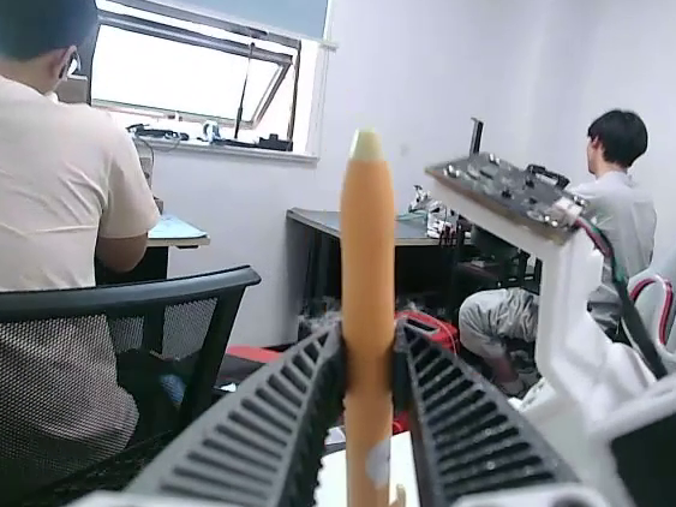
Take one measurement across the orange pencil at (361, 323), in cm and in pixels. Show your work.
True span ≈ 1.2 cm
Endpoints: (342, 323), (393, 323)
Span in the image = 393 − 342 = 51 px
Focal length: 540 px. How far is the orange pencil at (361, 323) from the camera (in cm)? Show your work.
Depth = focal length × true span ÷ span in the image = 540 × 1.2 ÷ 51 = 12.7 cm
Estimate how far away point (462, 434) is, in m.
0.093
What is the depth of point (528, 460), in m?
0.086
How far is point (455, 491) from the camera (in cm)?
8.2
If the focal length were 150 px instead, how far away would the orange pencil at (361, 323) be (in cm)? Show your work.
Depth = focal length × true span ÷ span in the image = 150 × 1.2 ÷ 51 = 3.5 cm
